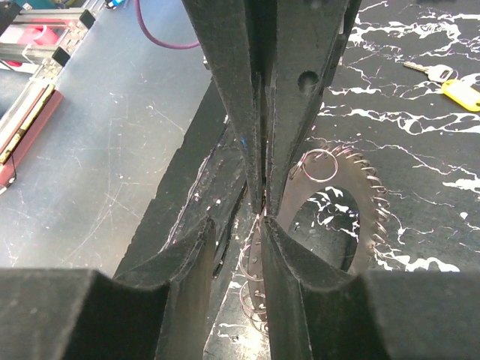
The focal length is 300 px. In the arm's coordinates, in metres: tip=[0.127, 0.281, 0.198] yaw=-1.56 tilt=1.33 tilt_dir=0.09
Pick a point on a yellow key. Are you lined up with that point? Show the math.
Yellow key: pixel (457, 90)
Spot straight below the gripper: (291, 276)
Gap right in the image ≈ 0.202 m
Gap up in the image ≈ 0.188 m
Image right, in the arm's axes = (cos(yaw), sin(yaw)) = (cos(-1.56), sin(-1.56)) = (0.011, -1.000)
Image up, in the arm's axes = (-sin(yaw), cos(yaw)) = (1.000, 0.011)
Move = gap right * image right + gap up * image up = 0.202 * (0.011, -1.000) + 0.188 * (1.000, 0.011) = (0.190, -0.200) m
New position = tip + move = (0.127, 0.281) + (0.190, -0.200) = (0.317, 0.081) m
Distance to move = sqrt(0.190^2 + (-0.200)^2) = 0.276 m
Lined up (within 0.02 m)? 0.276 >= 0.02, so no
